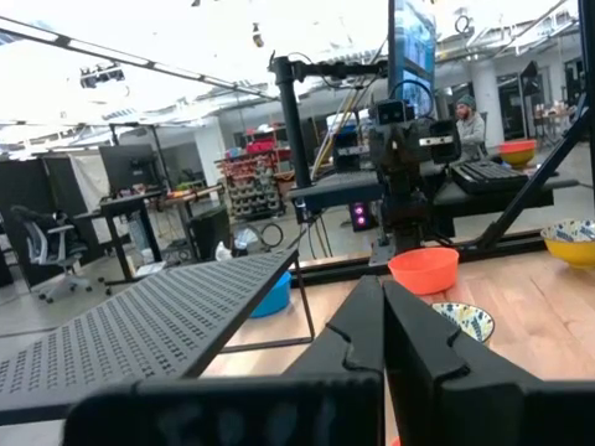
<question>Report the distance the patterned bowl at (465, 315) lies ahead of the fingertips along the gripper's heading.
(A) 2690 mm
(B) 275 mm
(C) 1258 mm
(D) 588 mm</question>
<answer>(B) 275 mm</answer>
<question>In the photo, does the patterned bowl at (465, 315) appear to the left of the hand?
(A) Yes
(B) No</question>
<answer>(B) No</answer>
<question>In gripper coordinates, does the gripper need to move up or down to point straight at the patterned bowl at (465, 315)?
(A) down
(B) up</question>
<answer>(A) down</answer>
